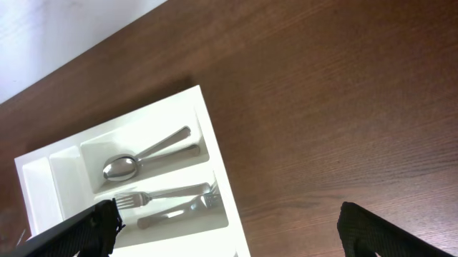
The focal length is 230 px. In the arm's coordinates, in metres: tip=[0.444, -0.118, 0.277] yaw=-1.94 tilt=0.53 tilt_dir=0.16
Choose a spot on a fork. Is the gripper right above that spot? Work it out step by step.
Fork: pixel (132, 200)
Spot straight below the gripper: (278, 153)
Offset right in the picture ≈ -0.268 m
Offset up in the picture ≈ -0.096 m
Picture right, in the arm's axes = (cos(yaw), sin(yaw)) = (cos(-1.94), sin(-1.94)) = (-0.361, -0.933)
Picture up, in the arm's axes = (-sin(yaw), cos(yaw)) = (0.933, -0.361)
Move = offset right × picture right + offset up × picture up = -0.268 × (-0.361, -0.933) + (-0.096) × (0.933, -0.361) = (0.007, 0.285) m
Target = tip + move = (0.444, -0.118) + (0.007, 0.285) = (0.451, 0.167) m
Length of the move = √(0.007² + 0.285²) = 0.285 m
Lined up (within 0.02 m)? 0.285 ≥ 0.02, so no
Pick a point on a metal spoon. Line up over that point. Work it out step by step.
Metal spoon: pixel (122, 166)
Spot straight below the gripper: (278, 153)
Offset right in the picture ≈ -0.283 m
Offset up in the picture ≈ -0.032 m
Picture right, in the arm's axes = (cos(yaw), sin(yaw)) = (cos(-1.94), sin(-1.94)) = (-0.361, -0.933)
Picture up, in the arm's axes = (-sin(yaw), cos(yaw)) = (0.933, -0.361)
Move = offset right × picture right + offset up × picture up = -0.283 × (-0.361, -0.933) + (-0.032) × (0.933, -0.361) = (0.072, 0.276) m
Target = tip + move = (0.444, -0.118) + (0.072, 0.276) = (0.516, 0.158) m
Length of the move = √(0.072² + 0.276²) = 0.285 m
Lined up before the move (within 0.02 m)? 0.285 ≥ 0.02, so no
